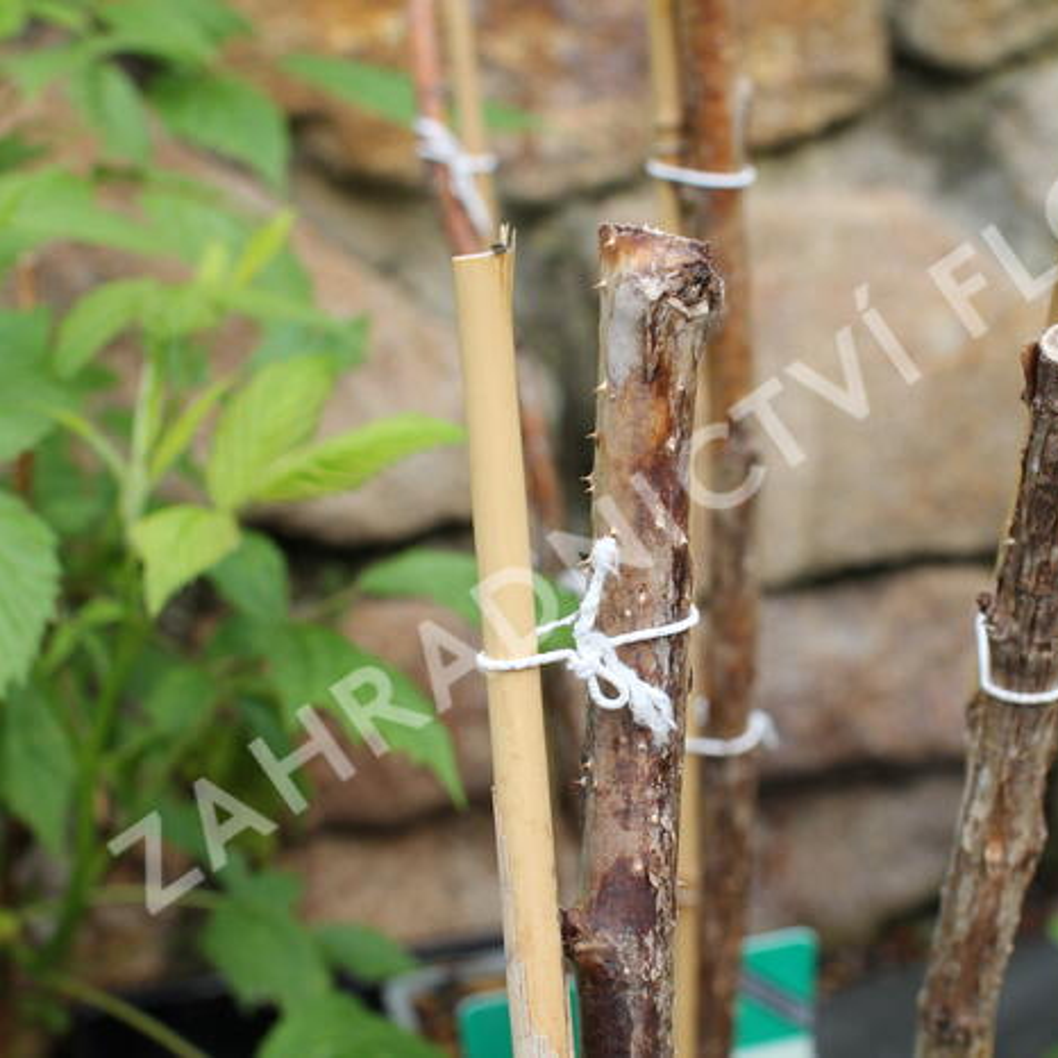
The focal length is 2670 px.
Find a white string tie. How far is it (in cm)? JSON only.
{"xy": [605, 652], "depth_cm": 48.0}
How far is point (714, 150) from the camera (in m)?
0.62
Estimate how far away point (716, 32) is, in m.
0.62
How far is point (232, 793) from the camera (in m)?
0.66
